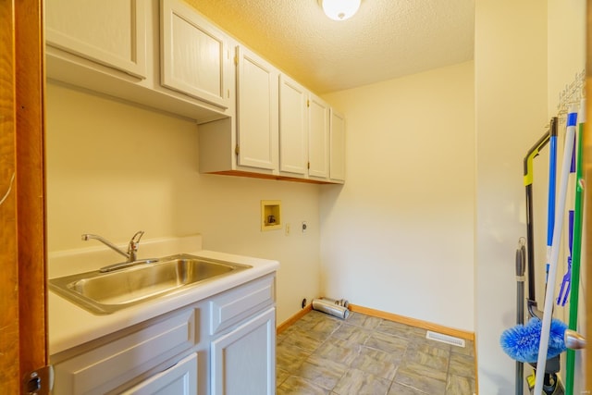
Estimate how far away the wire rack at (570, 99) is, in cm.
100.6
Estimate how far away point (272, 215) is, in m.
2.391
